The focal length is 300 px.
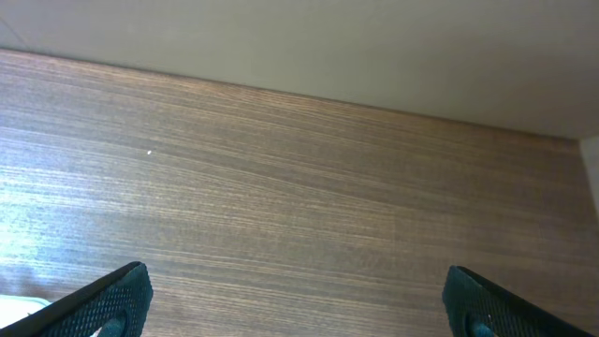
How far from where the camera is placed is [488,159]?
42.9cm

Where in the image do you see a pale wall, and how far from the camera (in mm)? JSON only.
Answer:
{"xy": [280, 37], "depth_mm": 308}

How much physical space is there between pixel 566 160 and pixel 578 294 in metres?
0.19

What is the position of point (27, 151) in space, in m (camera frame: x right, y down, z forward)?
(-0.289, -0.017, 0.323)

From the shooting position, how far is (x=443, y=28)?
0.28m

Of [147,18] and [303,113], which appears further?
[303,113]

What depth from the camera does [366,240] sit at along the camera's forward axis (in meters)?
0.36

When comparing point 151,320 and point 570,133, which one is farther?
point 570,133

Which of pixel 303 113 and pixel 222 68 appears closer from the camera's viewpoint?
pixel 222 68

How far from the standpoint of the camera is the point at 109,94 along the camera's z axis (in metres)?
0.36

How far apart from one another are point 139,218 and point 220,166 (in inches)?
4.00

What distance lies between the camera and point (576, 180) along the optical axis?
446 millimetres

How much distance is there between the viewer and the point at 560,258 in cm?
39.9

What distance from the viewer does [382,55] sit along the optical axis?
321 mm

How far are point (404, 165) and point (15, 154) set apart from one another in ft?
1.48

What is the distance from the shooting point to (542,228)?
1.341 ft

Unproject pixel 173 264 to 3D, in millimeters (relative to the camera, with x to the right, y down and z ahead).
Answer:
(-128, 101, 314)

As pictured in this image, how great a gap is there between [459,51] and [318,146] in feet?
0.60
